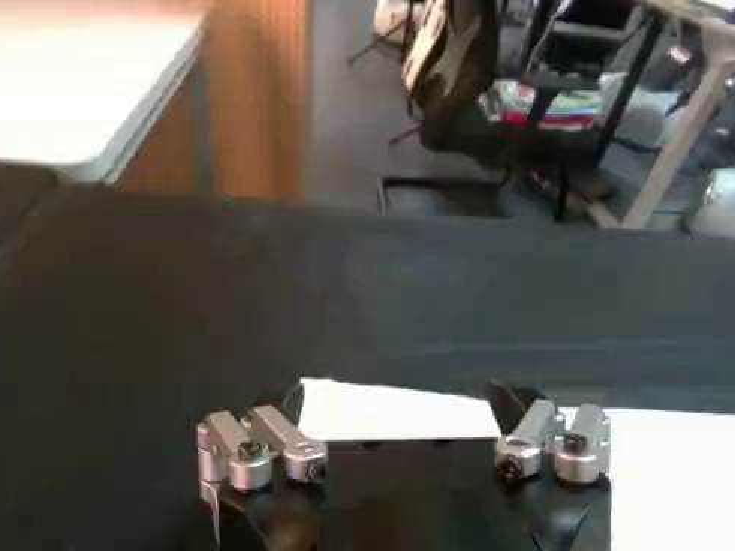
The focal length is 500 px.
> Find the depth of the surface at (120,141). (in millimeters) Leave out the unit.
454
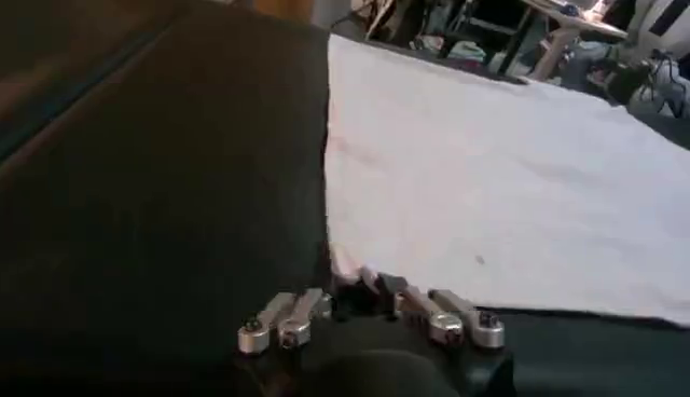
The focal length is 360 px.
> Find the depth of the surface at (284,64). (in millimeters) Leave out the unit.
471
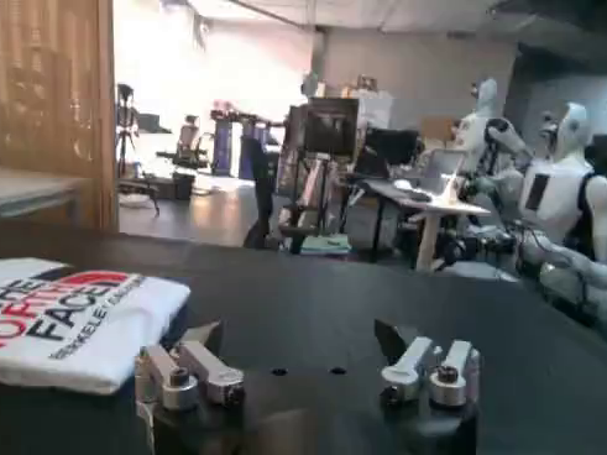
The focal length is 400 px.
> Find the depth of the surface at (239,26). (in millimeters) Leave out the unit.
5304
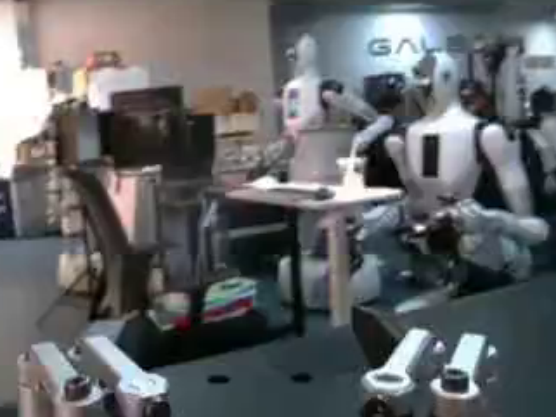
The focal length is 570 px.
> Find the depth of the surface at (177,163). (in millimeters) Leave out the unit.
2536
